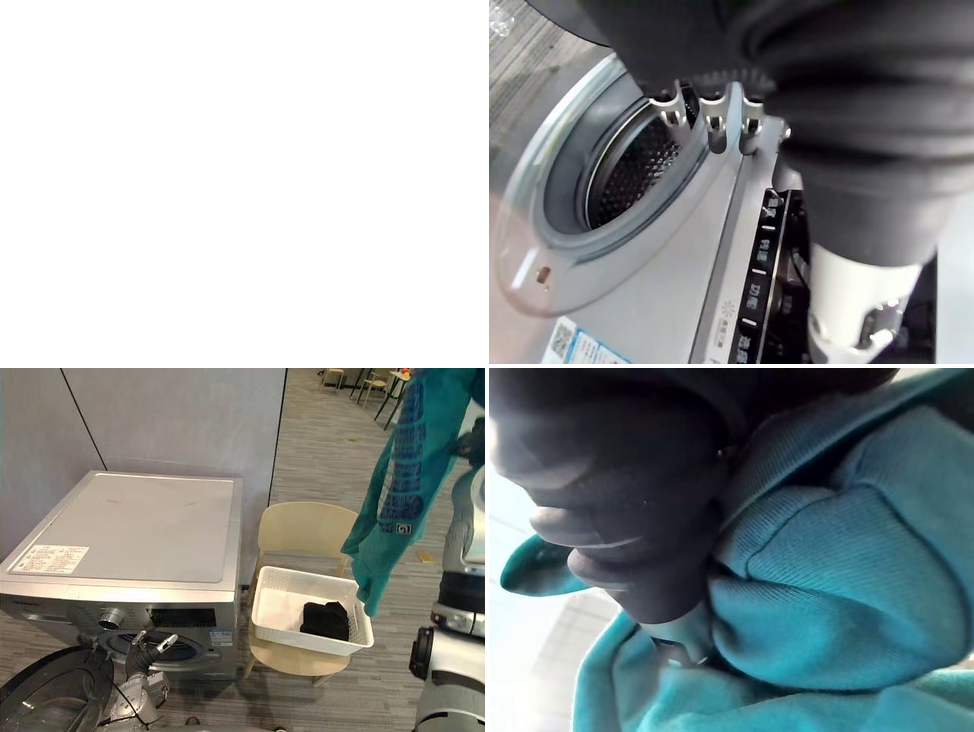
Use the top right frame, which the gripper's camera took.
Is pixel (x=866, y=352) less than 42 millimetres away from where the picture was taken? (yes/no)
no

Pixel (x=604, y=192): more than 180 millimetres from the lens or not? (yes/no)
yes

is pixel (x=632, y=240) nearer to camera compared to pixel (x=758, y=207)
(yes/no)
no

Along the viewing direction, how far away is pixel (x=509, y=335)?
240 millimetres

Of pixel (x=702, y=295) and pixel (x=952, y=294), which one is farther from the camera?
pixel (x=702, y=295)

